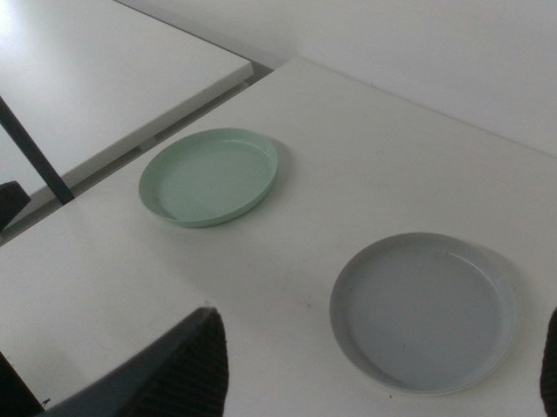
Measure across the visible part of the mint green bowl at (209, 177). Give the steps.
Physical size ≈ 18.5 cm
Edges: (141, 200), (277, 155)
Apparent size = √((277 - 141)² + (200 - 155)²) = 143 px
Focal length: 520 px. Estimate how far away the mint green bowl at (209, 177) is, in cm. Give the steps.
Depth = focal length × physical size / apparent size = 520 × 18.5 / 143 = 67.3 cm
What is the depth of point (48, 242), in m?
0.660
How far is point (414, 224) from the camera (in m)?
0.627
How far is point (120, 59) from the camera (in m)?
0.961
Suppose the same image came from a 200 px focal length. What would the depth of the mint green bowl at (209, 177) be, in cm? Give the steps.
Depth = focal length × physical size / apparent size = 200 × 18.5 / 143 = 25.9 cm
